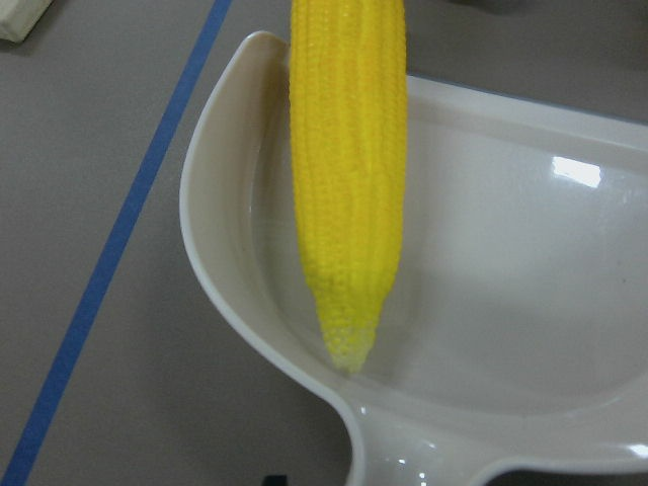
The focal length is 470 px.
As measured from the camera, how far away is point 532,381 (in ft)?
0.612

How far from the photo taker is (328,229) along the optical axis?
0.580ft

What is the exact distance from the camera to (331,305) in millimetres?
179

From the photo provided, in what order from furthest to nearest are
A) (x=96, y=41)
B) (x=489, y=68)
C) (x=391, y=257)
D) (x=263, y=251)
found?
(x=96, y=41) → (x=489, y=68) → (x=263, y=251) → (x=391, y=257)

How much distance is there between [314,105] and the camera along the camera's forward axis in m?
0.183

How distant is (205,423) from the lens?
190 mm

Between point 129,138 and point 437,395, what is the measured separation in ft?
0.641

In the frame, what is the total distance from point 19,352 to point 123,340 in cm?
4.6

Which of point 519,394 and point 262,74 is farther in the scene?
point 262,74

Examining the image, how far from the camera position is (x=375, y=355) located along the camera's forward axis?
19.7 centimetres

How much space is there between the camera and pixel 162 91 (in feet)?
0.835

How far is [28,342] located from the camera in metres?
0.207

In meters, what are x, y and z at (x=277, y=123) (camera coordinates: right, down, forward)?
(-0.023, -0.062, 0.237)

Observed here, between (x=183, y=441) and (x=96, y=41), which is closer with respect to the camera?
(x=183, y=441)

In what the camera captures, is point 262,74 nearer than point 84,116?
Yes

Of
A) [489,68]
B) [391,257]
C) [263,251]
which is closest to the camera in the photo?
[391,257]

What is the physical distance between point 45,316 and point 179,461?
91 millimetres

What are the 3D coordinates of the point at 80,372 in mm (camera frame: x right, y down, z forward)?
(-104, 54, 201)

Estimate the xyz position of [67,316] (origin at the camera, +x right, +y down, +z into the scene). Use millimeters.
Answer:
(-115, 32, 211)

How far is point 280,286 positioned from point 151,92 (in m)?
0.134

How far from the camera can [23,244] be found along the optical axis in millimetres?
225

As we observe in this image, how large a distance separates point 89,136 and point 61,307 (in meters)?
0.092

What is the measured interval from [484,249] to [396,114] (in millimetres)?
72
